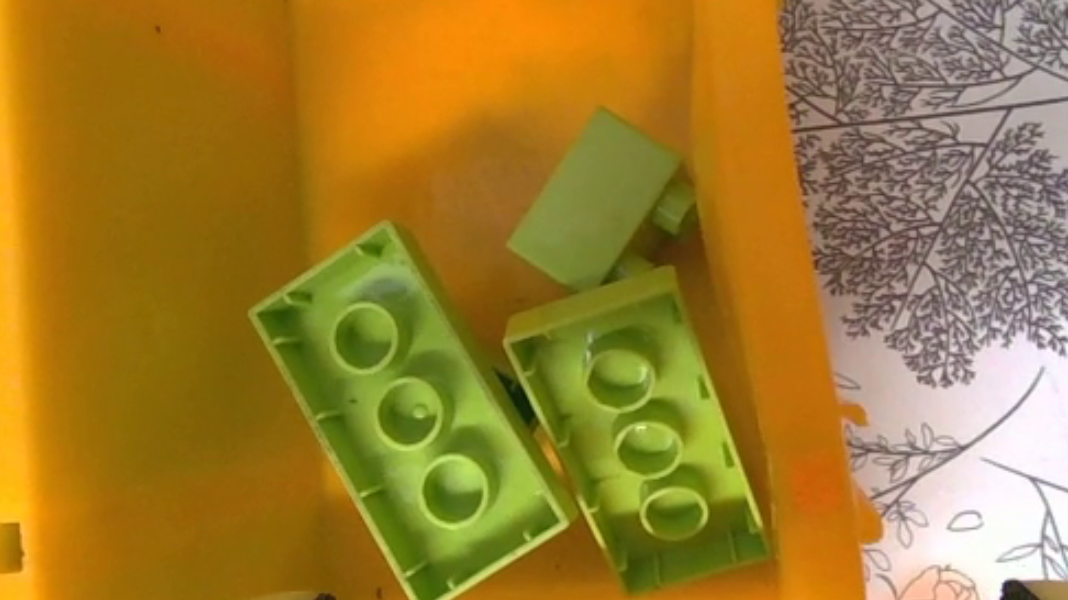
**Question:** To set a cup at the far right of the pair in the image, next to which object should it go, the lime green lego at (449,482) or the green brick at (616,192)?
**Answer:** the green brick

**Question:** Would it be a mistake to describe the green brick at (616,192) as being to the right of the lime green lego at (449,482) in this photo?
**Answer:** no

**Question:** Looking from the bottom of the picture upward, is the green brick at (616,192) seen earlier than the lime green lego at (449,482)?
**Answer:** no

